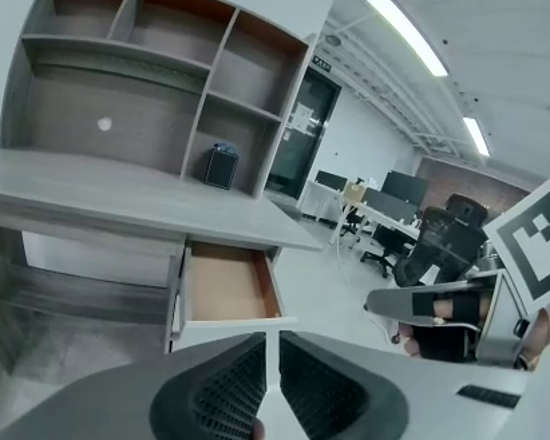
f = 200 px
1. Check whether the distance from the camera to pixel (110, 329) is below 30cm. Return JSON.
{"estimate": false}
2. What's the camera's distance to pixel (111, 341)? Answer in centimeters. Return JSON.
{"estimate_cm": 60.6}
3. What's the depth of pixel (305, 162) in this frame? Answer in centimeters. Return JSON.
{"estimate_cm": 385.8}
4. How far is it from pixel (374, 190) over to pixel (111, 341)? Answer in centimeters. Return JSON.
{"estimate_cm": 289.0}
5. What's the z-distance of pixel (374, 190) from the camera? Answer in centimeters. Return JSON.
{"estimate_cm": 251.7}
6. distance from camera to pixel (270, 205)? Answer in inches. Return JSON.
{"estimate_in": 26.8}
